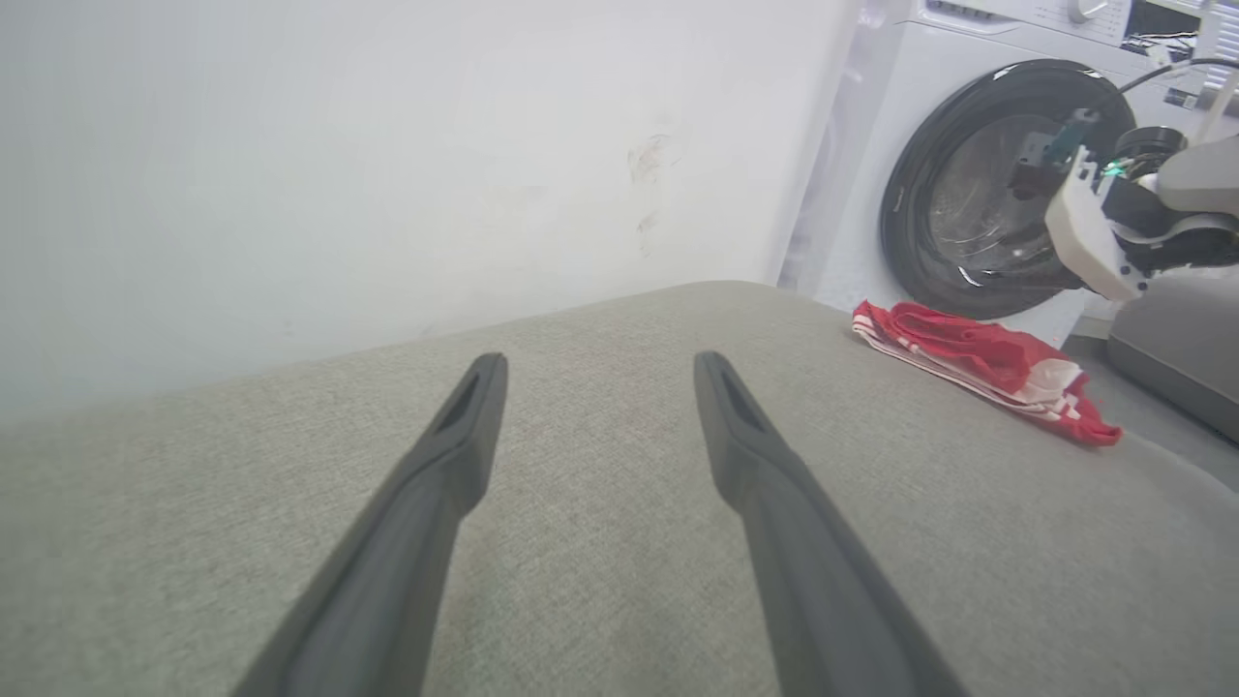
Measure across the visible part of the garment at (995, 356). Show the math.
Real size ≈ 5.6 cm
Opposite edges: (977, 395), (1008, 330)
Apparent size = √((1008 - 977)² + (395 - 330)²) = 72 px
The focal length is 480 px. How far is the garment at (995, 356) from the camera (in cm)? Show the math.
Distance = focal length × real size / apparent size = 480 × 5.6 / 72 = 37.3 cm
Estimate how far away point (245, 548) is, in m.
0.156
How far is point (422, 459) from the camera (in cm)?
7.5
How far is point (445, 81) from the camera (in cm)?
44.8
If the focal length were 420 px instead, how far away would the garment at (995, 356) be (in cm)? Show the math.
Distance = focal length × real size / apparent size = 420 × 5.6 / 72 = 32.7 cm
